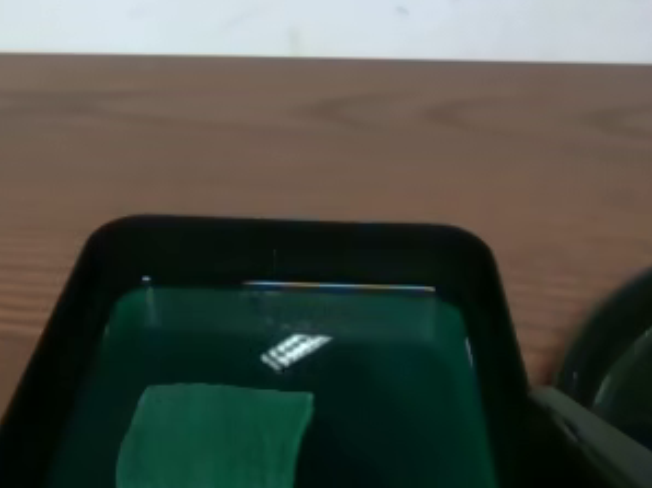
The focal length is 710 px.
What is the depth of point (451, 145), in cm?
48.0
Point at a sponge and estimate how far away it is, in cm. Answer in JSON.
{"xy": [217, 467], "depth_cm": 24.1}
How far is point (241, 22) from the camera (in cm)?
59.6
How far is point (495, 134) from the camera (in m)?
0.49
